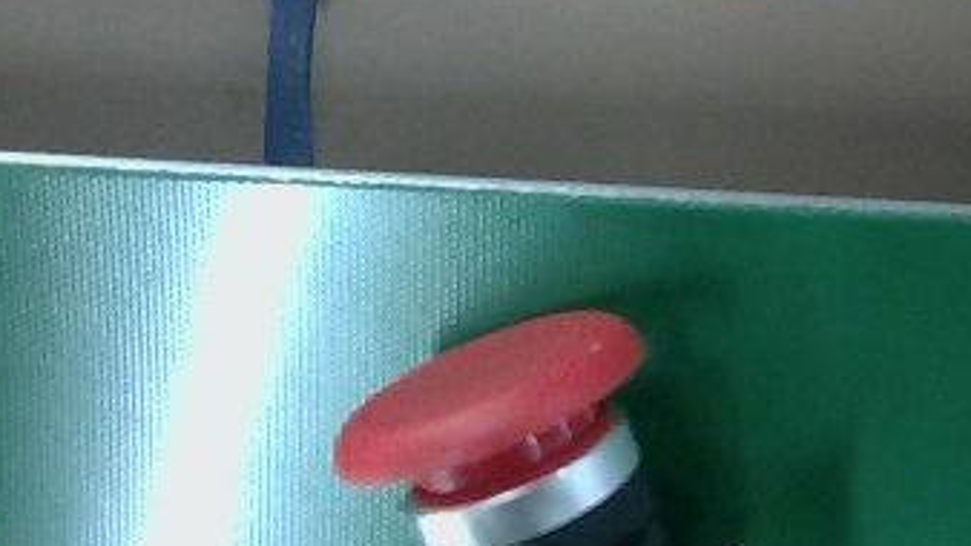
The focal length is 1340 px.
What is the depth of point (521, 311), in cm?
18.1
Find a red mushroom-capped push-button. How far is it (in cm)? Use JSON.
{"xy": [507, 409], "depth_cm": 15.9}
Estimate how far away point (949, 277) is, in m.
0.177
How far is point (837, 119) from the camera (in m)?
0.245
